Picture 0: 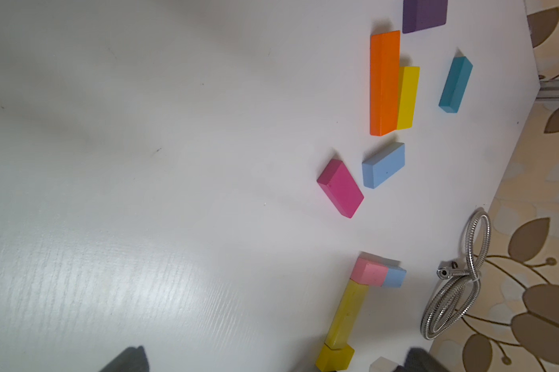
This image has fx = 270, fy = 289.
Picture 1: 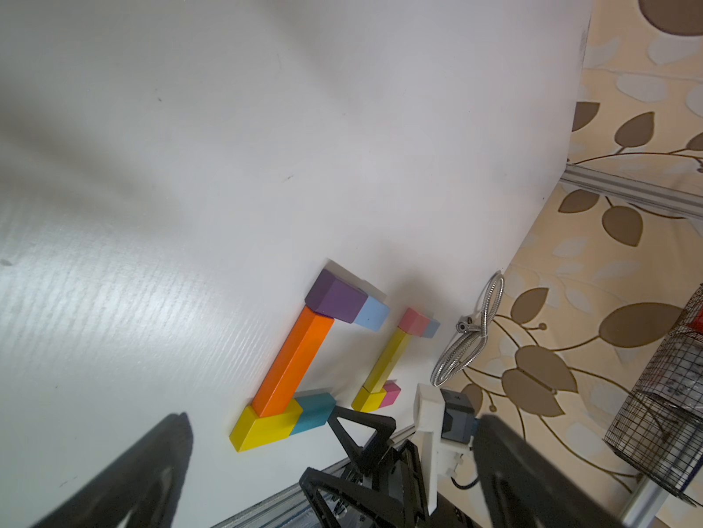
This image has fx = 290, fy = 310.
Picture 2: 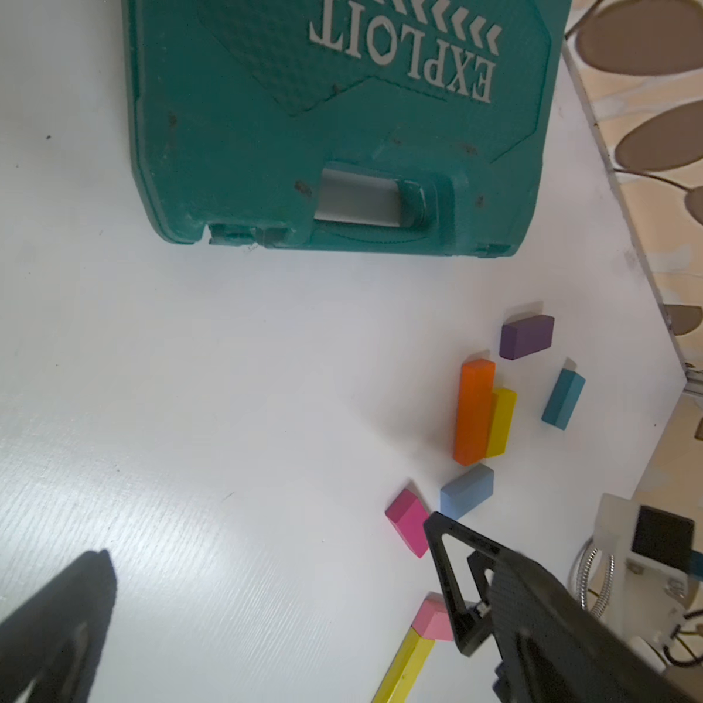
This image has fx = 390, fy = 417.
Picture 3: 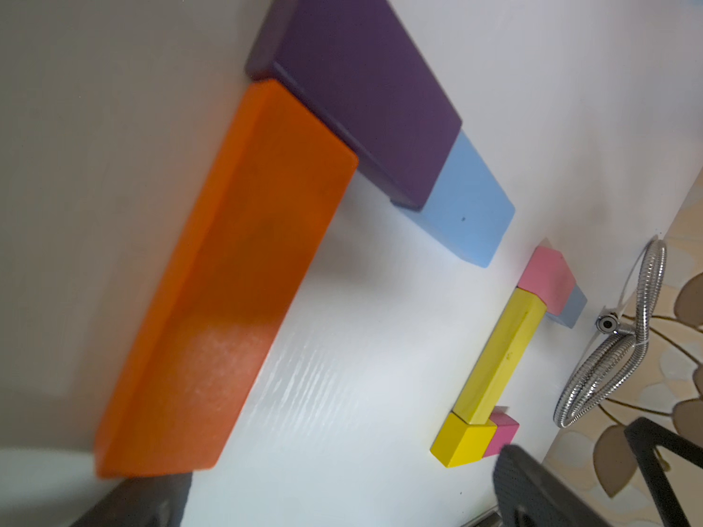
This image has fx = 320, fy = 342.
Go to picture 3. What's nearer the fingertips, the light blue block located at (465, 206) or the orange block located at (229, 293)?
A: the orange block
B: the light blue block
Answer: A
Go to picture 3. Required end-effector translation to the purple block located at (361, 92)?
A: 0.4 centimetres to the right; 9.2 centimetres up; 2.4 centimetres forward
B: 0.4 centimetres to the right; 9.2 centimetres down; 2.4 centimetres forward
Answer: A
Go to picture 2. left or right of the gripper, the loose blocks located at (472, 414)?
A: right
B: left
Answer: A
